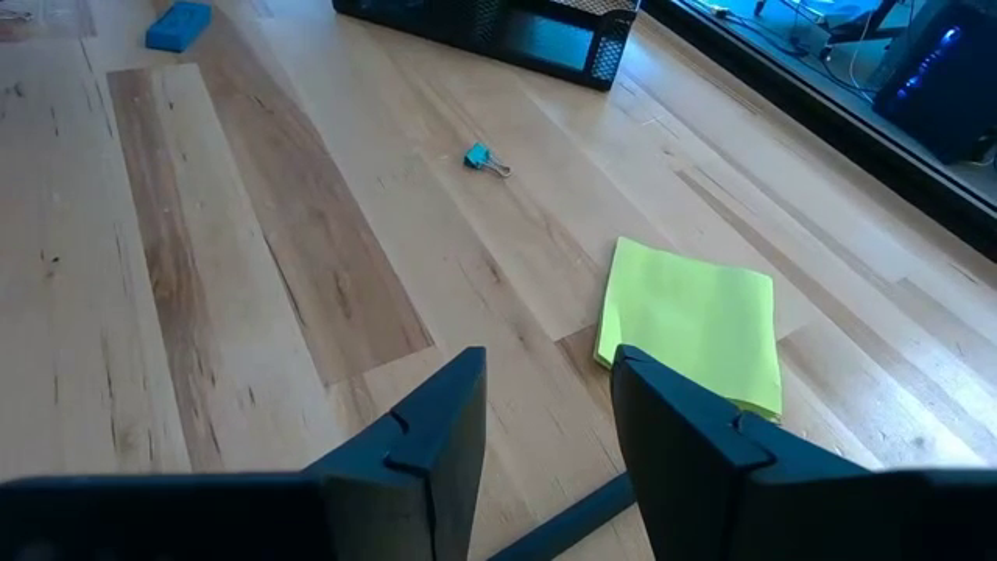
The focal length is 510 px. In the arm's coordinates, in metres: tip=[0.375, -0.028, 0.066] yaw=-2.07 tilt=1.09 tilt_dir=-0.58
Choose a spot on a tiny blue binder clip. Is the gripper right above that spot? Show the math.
Tiny blue binder clip: at (485, 156)
Where the gripper would land: (508, 493)
Offset right in the image ≈ -0.014 m
Offset up in the image ≈ 0.174 m
Image right, in the arm's axes = (cos(yaw), sin(yaw)) = (cos(-2.07), sin(-2.07)) = (-0.479, -0.878)
Image up, in the arm's axes = (-sin(yaw), cos(yaw)) = (0.878, -0.479)
Move = offset right · image right + offset up · image up = -0.014 · (-0.479, -0.878) + 0.174 · (0.878, -0.479) = (0.159, -0.071) m
New position = tip + move = (0.375, -0.028) + (0.159, -0.071) = (0.534, -0.099) m
Distance to move = √(0.159² + (-0.071)²) = 0.174 m
Lined up (within 0.02 m)? 0.174 ≥ 0.02, so no
